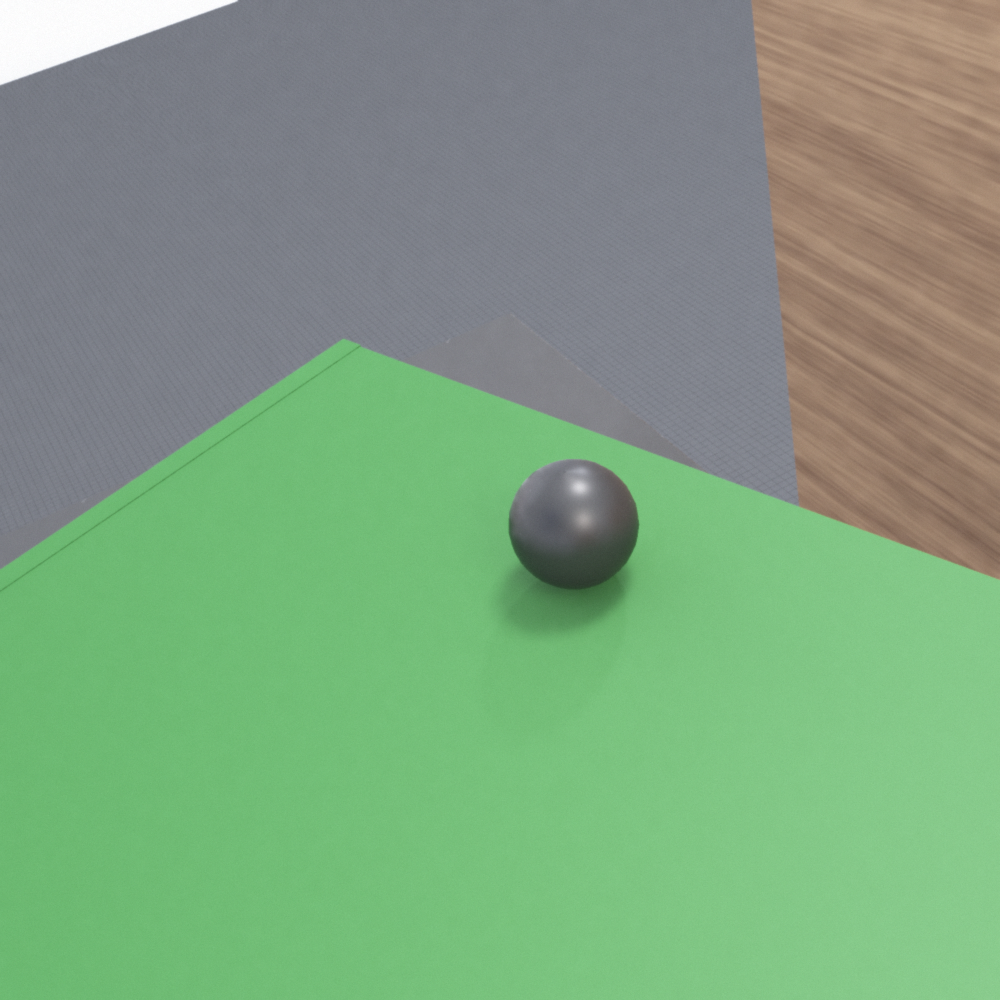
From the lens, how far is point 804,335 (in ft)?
3.886

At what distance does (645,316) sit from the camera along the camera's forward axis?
2657mm

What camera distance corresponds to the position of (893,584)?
0.432m

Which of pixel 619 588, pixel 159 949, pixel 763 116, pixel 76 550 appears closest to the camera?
pixel 159 949

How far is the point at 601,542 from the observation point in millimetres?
434

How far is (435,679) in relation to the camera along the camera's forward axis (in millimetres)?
438

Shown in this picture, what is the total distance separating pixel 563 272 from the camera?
9.332 ft

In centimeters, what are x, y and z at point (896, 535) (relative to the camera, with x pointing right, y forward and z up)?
(31.8, 118.9, -2.9)

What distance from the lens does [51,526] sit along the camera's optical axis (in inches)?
37.95

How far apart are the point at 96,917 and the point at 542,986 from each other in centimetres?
12.4

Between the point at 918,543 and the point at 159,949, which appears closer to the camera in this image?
the point at 159,949

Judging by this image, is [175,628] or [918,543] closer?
[175,628]

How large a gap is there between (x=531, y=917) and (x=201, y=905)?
3.51 inches

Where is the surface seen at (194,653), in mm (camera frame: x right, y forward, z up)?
(-97, 469, -49)

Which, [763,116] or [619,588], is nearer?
[619,588]

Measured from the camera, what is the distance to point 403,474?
1.723ft

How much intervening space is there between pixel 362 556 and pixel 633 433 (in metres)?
0.450

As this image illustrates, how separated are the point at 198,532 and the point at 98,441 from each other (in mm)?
2254

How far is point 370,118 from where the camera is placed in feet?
11.993

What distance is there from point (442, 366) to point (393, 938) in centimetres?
69.0

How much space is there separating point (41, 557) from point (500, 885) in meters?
0.237

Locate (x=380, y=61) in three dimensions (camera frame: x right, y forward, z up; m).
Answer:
(-0.320, 3.961, 1.173)

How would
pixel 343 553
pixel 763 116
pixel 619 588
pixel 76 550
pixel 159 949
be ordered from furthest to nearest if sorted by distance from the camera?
pixel 763 116 > pixel 76 550 > pixel 343 553 > pixel 619 588 > pixel 159 949
